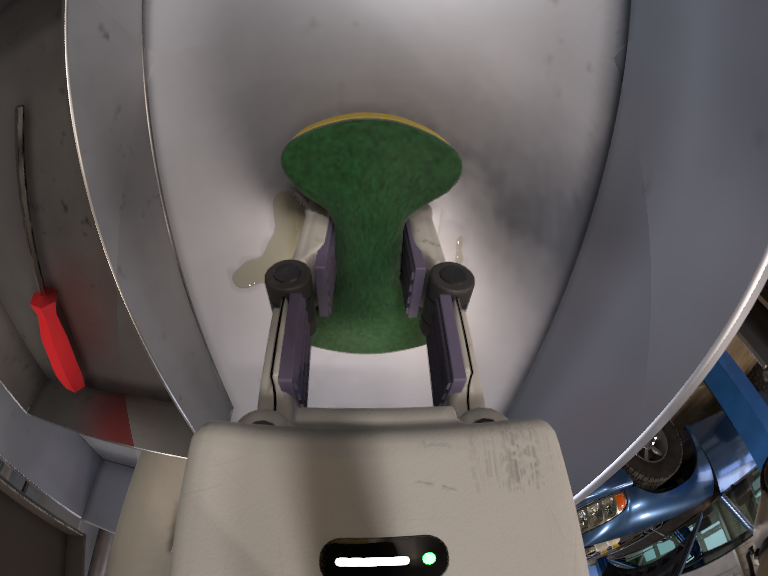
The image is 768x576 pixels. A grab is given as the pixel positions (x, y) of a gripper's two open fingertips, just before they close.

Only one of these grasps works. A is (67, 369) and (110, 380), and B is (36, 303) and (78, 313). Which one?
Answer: B

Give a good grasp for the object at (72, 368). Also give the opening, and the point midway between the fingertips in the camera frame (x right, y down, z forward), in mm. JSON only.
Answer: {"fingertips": [[23, 258], [64, 260]], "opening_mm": 48, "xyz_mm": [-216, -18, 136]}

